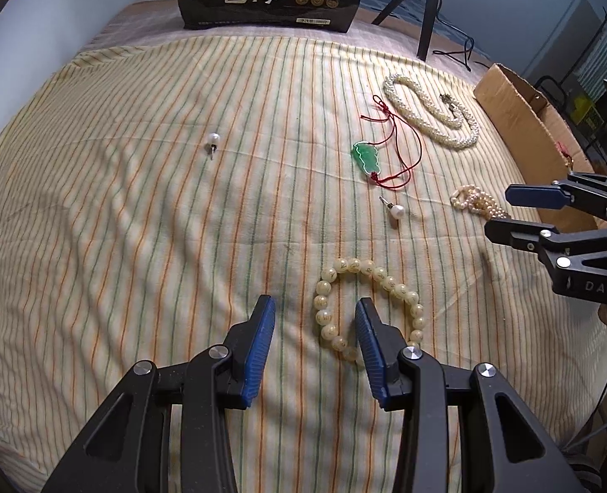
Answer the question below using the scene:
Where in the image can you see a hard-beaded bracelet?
[379, 274]

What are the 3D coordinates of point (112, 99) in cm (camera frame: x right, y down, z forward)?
(-16.9, -12.6, 15.2)

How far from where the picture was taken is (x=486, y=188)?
179 millimetres

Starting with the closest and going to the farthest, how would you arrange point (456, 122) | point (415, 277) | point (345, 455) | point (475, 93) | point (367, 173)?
point (345, 455) < point (415, 277) < point (367, 173) < point (456, 122) < point (475, 93)

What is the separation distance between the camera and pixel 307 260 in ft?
0.44

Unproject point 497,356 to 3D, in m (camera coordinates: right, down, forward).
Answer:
(0.128, 0.075, 0.125)

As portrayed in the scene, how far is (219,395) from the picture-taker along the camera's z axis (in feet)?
0.21

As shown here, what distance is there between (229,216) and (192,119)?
86 millimetres

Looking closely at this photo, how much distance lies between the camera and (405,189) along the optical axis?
0.16 m

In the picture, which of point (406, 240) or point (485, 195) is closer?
point (406, 240)

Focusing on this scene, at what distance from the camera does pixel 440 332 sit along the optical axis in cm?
12.8

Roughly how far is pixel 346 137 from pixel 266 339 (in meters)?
0.14

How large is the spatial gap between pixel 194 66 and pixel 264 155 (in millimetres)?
135

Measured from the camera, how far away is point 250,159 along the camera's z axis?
150 mm

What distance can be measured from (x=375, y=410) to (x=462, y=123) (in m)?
0.28

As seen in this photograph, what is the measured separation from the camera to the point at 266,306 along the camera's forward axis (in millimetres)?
109

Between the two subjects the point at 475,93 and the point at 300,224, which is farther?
the point at 475,93

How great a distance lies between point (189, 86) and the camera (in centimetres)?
16.8
